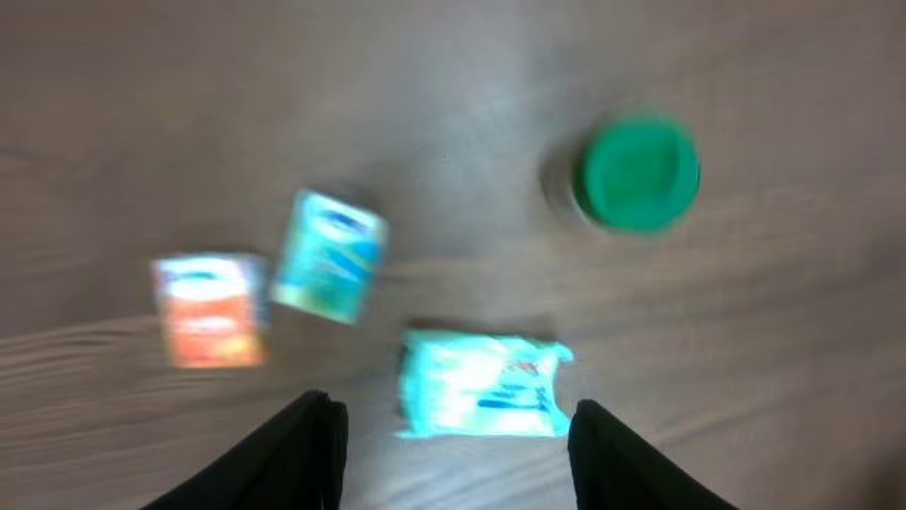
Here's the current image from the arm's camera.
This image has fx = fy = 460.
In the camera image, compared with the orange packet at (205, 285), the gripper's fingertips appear lower.
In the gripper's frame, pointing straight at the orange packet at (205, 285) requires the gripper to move down.
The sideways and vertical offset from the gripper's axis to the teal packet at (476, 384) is 0.6 inches right and 5.9 inches down.
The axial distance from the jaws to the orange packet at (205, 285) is 7.2 inches.
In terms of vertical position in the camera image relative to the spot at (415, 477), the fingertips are further up.
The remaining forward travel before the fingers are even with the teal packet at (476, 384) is 7.1 inches.
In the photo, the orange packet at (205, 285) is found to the left of the gripper.
